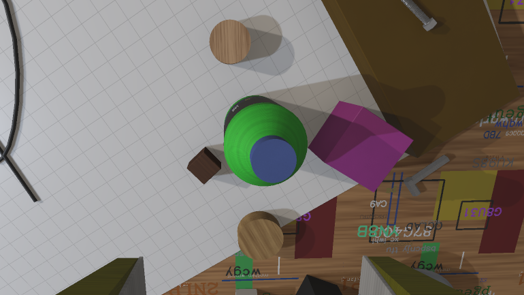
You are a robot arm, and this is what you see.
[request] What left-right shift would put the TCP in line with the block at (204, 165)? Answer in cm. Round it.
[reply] Left 4 cm.
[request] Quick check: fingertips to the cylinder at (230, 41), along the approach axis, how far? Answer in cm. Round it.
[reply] 23 cm.
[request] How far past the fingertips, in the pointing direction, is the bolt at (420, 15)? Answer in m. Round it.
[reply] 0.22 m.
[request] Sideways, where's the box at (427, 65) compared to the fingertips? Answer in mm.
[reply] Right 177 mm.
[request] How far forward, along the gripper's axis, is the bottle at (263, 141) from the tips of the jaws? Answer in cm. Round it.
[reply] 12 cm.
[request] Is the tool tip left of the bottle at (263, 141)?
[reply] Yes.
